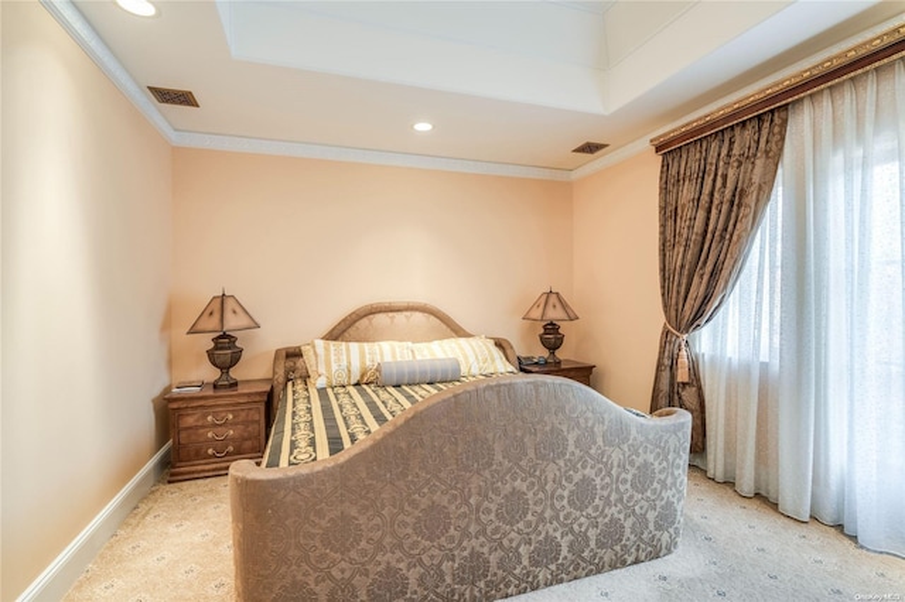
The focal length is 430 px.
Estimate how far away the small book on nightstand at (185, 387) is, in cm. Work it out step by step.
Endpoints: (172, 387), (203, 385)
Actual size ≈ 22.0 cm
Apparent size = sqrt((203 - 172)^2 + (387 - 385)^2) = 31 px
Distance from the camera = focal length * actual size / apparent size = 430 * 22.0 / 31 = 305.2 cm
